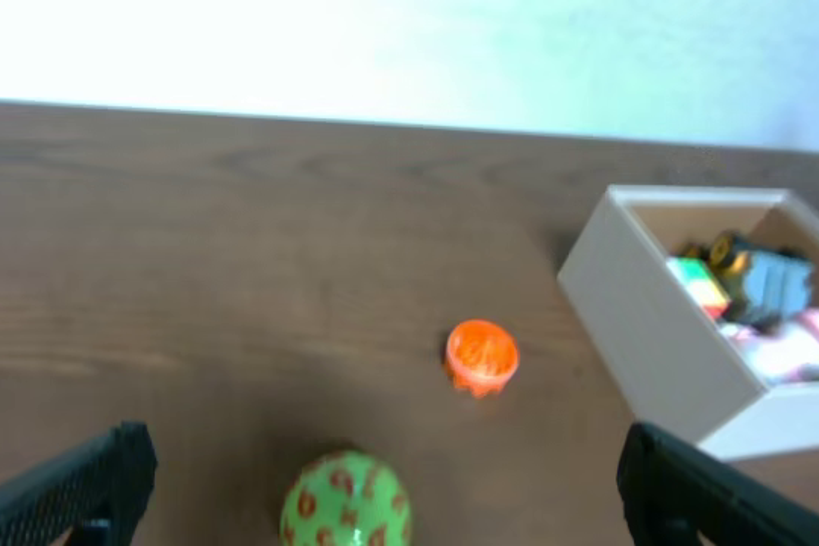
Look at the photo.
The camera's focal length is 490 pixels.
how far forward along the gripper's pointing direction is the orange toy relative to the finger tips
Report lengths in mm. Roughly is fine. Answer in JSON. Answer: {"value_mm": 228}
how far forward along the gripper's pointing direction is the green ball relative to the finger tips
Report lengths in mm. Roughly is fine. Answer in JSON. Answer: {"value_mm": 85}
Relative to the hand, does the orange toy fall on the left or right? Answer in JSON. Answer: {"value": "right"}
How far do you have to raise or lower the gripper, in its own frame, to point straight at the green ball (mm)? Roughly is fine. Answer in JSON. Use signs: + is up. Answer: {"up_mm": -123}
